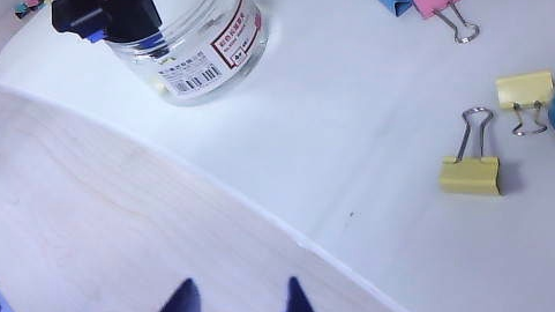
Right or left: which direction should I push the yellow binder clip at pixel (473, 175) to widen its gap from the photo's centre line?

Right

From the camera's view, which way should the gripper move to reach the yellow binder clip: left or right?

Right

